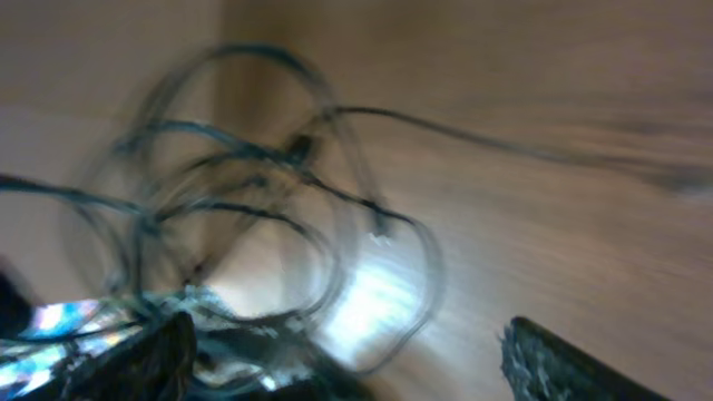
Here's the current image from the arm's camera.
Tell me which of the spot at pixel x=198, y=156 and the spot at pixel x=572, y=269 sits nearer to the lens.
=> The spot at pixel x=572, y=269 is the nearer one.
Let me know the depth of the spot at pixel x=670, y=380.
=> 9.2 inches, roughly.
camera to the spot at pixel x=85, y=75 distance pls
=> About 27.8 inches from the camera.
